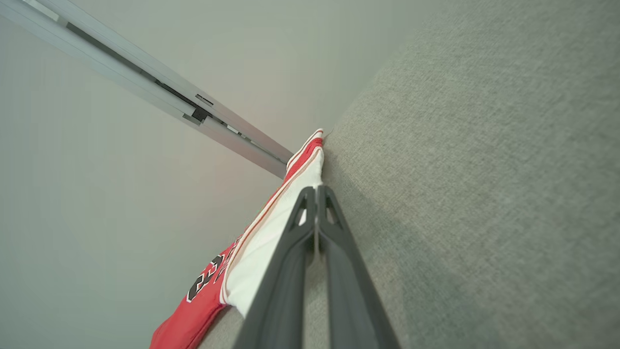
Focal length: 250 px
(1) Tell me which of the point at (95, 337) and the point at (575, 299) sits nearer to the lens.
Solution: The point at (575, 299).
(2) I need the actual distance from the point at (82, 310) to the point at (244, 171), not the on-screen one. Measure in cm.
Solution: It's about 63.0 cm.
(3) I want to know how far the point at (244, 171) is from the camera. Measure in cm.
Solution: Maybe 56.6 cm.
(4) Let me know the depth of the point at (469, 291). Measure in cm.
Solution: Depth: 9.6 cm.
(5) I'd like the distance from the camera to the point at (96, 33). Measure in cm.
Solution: Roughly 38.8 cm from the viewpoint.
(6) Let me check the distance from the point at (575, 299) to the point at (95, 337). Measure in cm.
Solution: It's about 108.2 cm.
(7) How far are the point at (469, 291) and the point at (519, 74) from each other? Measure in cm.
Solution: My estimate is 11.6 cm.
